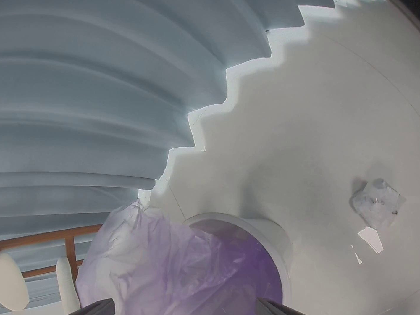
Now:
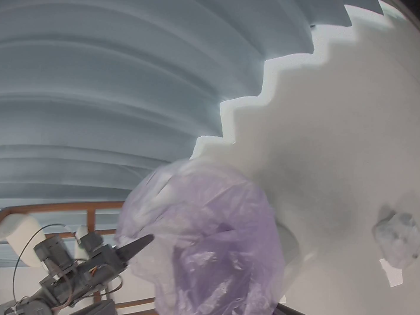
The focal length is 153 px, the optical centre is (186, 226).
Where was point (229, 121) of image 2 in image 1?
[198, 130]
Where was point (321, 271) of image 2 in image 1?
[312, 251]
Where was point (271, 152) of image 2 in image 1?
[243, 153]
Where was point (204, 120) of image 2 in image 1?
[174, 131]
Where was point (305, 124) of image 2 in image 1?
[271, 122]
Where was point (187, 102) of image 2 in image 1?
[157, 115]
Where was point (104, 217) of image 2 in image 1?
[83, 246]
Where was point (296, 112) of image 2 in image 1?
[261, 113]
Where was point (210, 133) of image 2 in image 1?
[181, 144]
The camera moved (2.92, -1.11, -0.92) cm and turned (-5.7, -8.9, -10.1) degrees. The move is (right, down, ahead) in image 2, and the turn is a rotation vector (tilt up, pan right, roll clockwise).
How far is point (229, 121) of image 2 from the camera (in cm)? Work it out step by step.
In image 1: (198, 130)
Lens distortion: too large to triangulate
Depth by eye ≈ 43.6 cm
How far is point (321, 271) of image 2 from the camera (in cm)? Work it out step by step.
In image 1: (312, 251)
Lens distortion: too large to triangulate
Depth by eye ≈ 26.7 cm
